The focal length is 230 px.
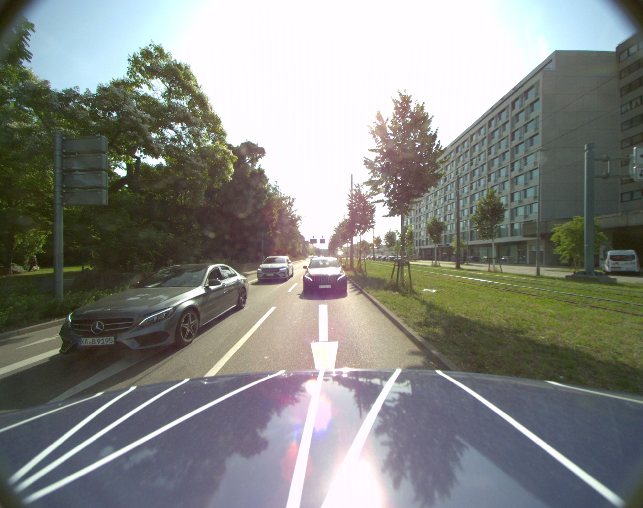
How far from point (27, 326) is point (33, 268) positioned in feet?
95.5

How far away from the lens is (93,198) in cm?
710

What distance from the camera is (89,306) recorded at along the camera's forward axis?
263 inches

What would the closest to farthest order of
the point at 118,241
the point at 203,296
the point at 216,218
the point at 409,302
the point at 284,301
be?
the point at 203,296, the point at 409,302, the point at 284,301, the point at 118,241, the point at 216,218

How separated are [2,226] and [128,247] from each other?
13.2m

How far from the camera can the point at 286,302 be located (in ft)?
27.2

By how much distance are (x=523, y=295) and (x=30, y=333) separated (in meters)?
14.7

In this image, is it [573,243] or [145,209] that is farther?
[573,243]

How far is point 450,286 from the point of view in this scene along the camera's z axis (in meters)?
10.5

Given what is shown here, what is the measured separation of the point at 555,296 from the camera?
8260 millimetres

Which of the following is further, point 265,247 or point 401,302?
point 265,247

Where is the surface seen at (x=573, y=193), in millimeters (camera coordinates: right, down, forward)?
(40020, -10035, 35966)

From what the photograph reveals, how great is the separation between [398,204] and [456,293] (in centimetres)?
424

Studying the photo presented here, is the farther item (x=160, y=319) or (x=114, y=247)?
(x=114, y=247)

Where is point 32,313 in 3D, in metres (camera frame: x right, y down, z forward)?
(-7.41, 1.46, 5.75)

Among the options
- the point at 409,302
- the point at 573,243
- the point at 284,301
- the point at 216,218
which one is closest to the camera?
the point at 409,302

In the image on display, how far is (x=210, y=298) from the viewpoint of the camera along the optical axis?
198 inches

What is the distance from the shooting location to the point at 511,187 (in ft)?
137

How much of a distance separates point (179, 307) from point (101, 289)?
8.94 meters

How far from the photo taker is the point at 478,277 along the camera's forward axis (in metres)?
14.8

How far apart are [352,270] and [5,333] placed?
18824 millimetres

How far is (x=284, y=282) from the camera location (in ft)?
46.3

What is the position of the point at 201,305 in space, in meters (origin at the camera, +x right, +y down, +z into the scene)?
(-2.52, 1.02, 4.68)
